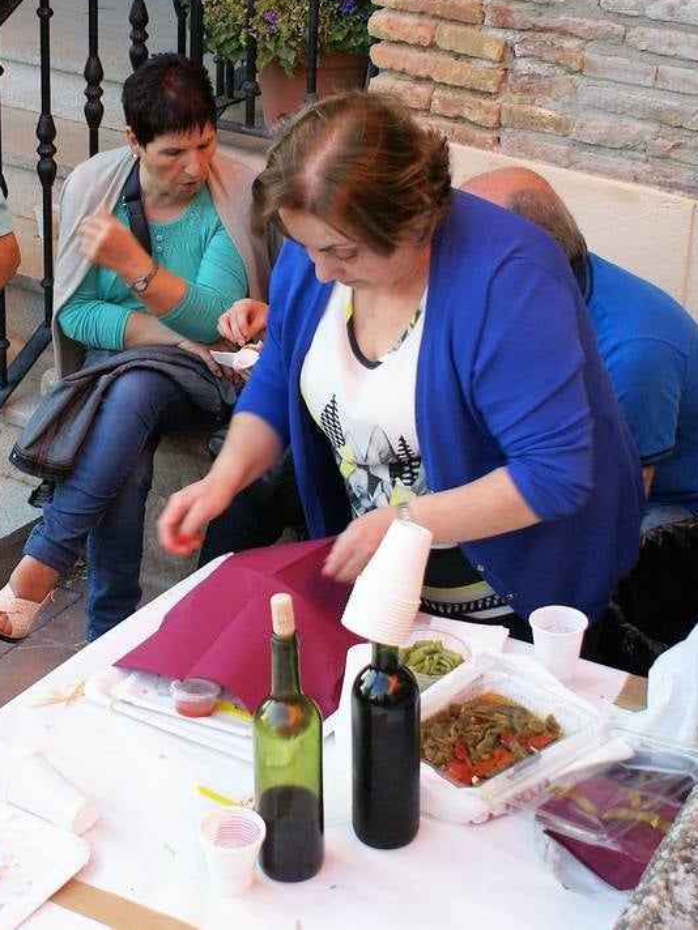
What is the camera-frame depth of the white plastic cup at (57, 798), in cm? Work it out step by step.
Edges: (12, 762), (88, 833)
Real span across the view ≈ 14.1 cm
Apparent span = sqrt((88 - 12)^2 + (833 - 762)^2) = 104 px
Focal length ≈ 1710 px
Distance = focal length * real span / apparent span = 1710 * 14.1 / 104 = 231.8 cm
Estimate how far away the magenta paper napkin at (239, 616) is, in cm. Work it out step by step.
Edges: (117, 660), (345, 660)
Real span across the view ≈ 35.0 cm
Apparent span = 345 - 117 = 228 px
Distance = focal length * real span / apparent span = 1710 * 35.0 / 228 = 262.5 cm
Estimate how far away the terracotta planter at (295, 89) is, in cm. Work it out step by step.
Edges: (260, 102), (366, 56)
Real span across the view ≈ 35.8 cm
Apparent span = sqrt((366 - 260)^2 + (102 - 56)^2) = 116 px
Distance = focal length * real span / apparent span = 1710 * 35.8 / 116 = 527.7 cm
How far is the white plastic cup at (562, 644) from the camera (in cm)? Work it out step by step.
Edges: (561, 605), (561, 682)
Real span across the view ≈ 11.8 cm
Apparent span = 682 - 605 = 77 px
Distance = focal length * real span / apparent span = 1710 * 11.8 / 77 = 262.1 cm
